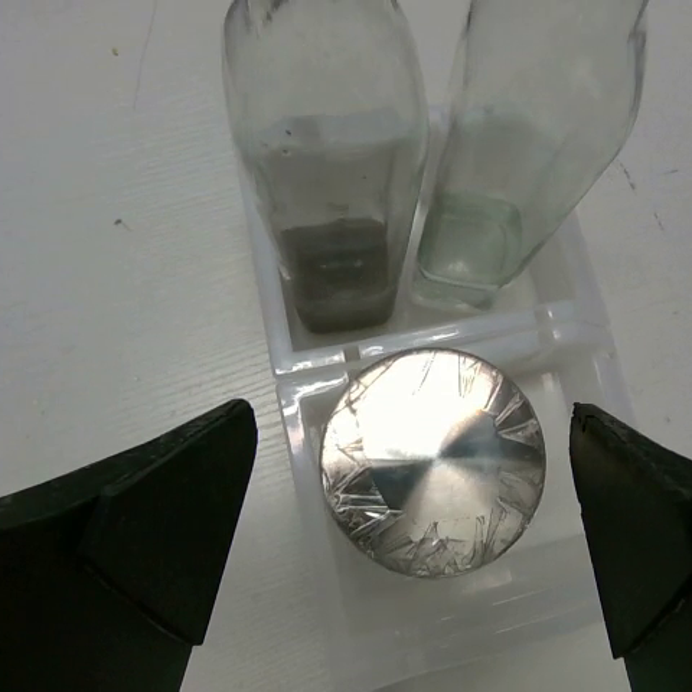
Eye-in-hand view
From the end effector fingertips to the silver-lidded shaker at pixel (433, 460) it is 1.1 in.
